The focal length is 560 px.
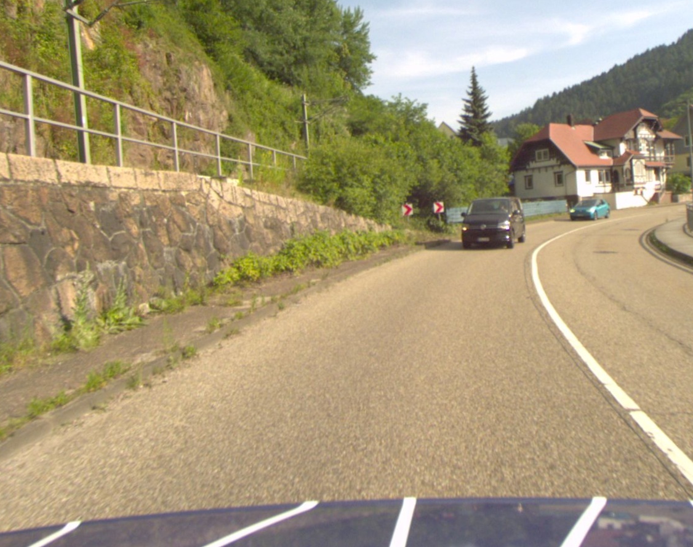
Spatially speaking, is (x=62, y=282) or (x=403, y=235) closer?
(x=62, y=282)

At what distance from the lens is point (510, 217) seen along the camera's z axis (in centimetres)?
2101

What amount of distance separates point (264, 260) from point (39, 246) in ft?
20.6

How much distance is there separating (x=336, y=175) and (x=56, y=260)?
1174cm

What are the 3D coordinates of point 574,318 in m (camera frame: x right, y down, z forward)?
(3.58, 0.69, 8.43)

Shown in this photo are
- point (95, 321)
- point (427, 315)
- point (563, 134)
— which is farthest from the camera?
point (563, 134)

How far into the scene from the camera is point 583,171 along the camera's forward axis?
54774 millimetres

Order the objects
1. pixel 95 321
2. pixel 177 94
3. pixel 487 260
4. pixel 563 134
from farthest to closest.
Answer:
pixel 563 134 → pixel 177 94 → pixel 487 260 → pixel 95 321

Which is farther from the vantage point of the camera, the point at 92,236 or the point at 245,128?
the point at 245,128

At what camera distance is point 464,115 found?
55201mm

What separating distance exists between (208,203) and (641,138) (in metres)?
60.3

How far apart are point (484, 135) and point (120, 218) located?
48398 millimetres

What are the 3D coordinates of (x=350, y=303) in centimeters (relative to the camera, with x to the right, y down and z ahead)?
(16, 53, 1038)

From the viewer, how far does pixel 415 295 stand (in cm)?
1114

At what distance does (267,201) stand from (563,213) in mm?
38132

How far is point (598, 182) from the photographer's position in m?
56.2

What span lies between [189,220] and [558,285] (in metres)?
7.61

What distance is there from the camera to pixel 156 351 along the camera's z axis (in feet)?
23.1

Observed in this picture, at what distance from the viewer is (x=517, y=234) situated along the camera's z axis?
846 inches

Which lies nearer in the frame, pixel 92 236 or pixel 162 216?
pixel 92 236

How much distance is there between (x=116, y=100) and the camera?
2169 cm

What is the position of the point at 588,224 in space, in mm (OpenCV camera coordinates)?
(15674, -3124, 34116)

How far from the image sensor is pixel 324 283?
1191 centimetres
